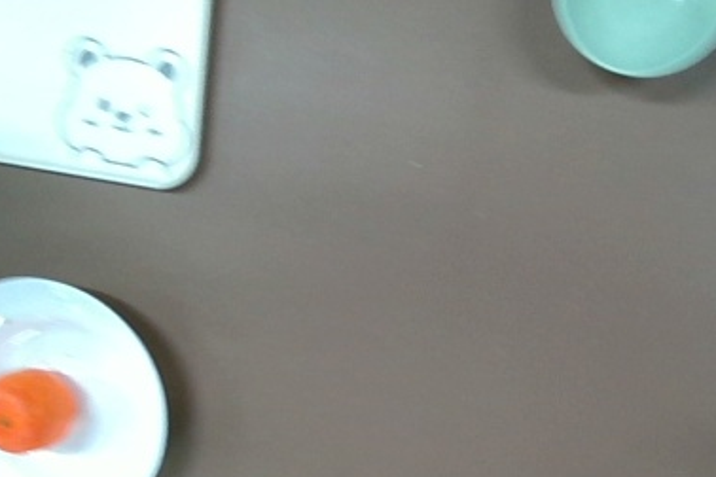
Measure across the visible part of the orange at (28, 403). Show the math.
Actual size ≈ 6.6 cm
Edge pixels: (20, 372), (39, 447)
Apparent size = √((39 − 20)² + (447 − 372)²) = 77 px
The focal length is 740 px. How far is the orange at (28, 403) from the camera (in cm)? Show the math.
Depth = focal length × actual size / apparent size = 740 × 6.6 / 77 = 63.4 cm
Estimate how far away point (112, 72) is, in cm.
59.8
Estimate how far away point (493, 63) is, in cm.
56.2
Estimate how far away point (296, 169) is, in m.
0.598
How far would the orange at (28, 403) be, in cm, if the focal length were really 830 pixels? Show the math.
Depth = focal length × actual size / apparent size = 830 × 6.6 / 77 = 71.1 cm
